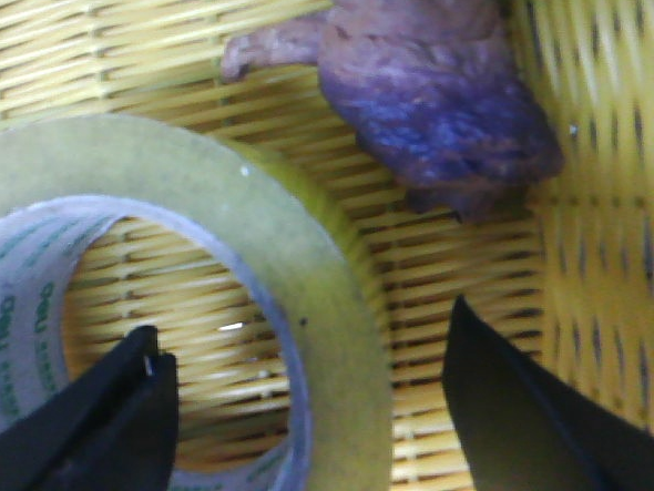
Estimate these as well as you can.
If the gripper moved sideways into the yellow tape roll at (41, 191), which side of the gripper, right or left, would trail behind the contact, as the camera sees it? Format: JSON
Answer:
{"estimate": "right"}
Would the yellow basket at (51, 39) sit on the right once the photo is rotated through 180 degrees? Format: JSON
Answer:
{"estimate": "yes"}
